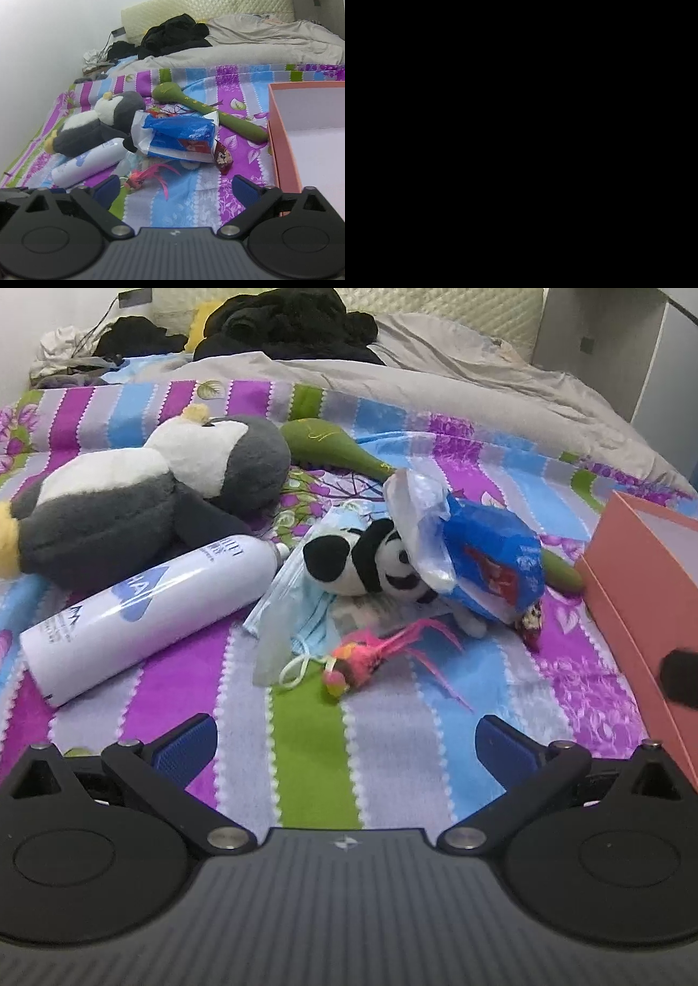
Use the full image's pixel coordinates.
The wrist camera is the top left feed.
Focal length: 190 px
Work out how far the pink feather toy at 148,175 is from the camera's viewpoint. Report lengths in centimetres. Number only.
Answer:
34.1
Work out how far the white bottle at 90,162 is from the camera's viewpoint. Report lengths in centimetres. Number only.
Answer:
40.6
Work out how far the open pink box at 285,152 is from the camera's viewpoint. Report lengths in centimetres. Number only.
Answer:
19.5
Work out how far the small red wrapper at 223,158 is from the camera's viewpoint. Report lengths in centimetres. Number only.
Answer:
33.3
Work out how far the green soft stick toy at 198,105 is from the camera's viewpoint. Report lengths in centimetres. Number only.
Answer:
49.8
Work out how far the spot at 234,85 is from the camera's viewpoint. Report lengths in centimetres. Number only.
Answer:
56.1
